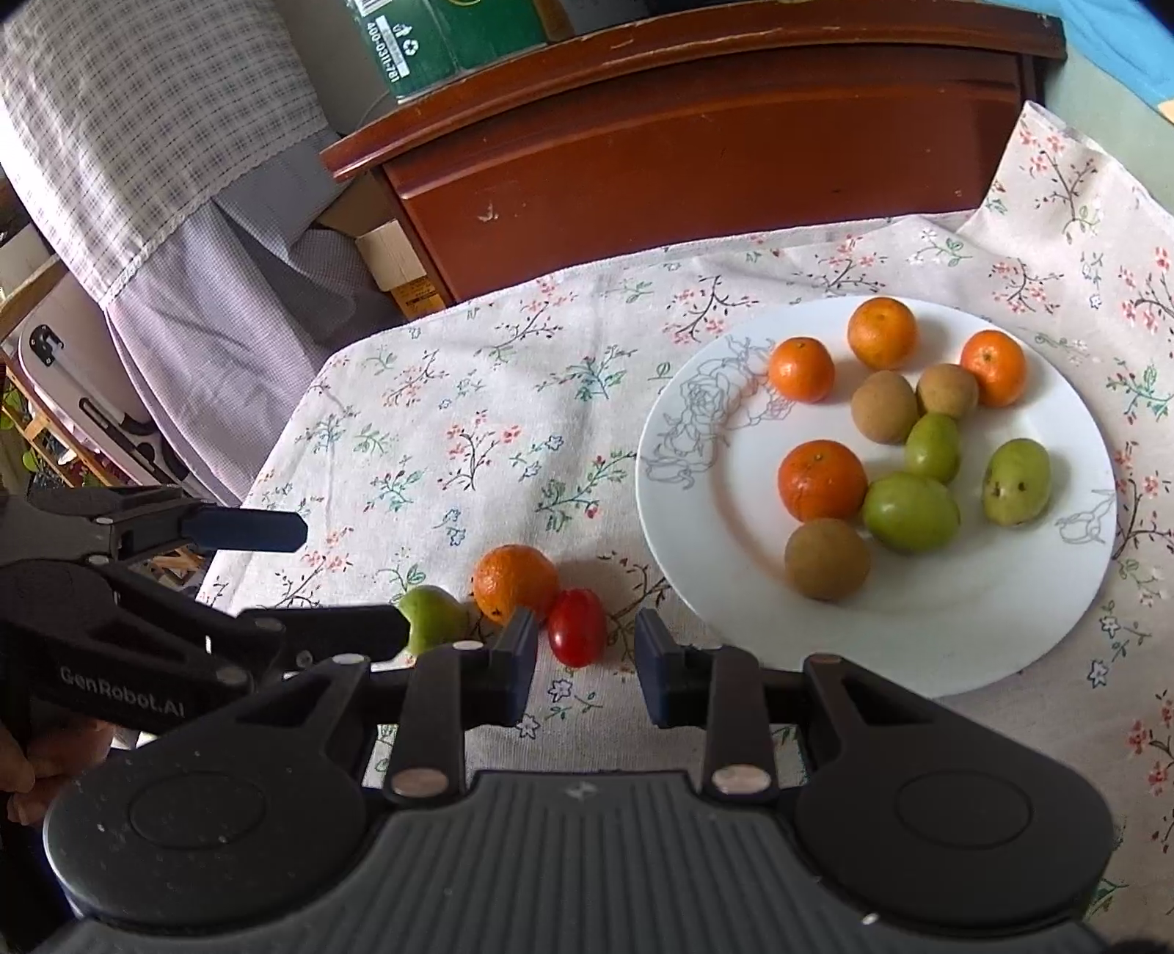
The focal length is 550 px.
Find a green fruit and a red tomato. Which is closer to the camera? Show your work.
Green fruit: at (910, 511), depth ≈ 15.6 cm
Red tomato: at (577, 624), depth ≈ 18.6 cm
Compare the depths: 15.6 < 18.6
Closer to the camera: green fruit
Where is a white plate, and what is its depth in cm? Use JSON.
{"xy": [960, 617], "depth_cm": 14.3}
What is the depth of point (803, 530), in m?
0.17
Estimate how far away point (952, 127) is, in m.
0.21
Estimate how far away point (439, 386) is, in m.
0.35
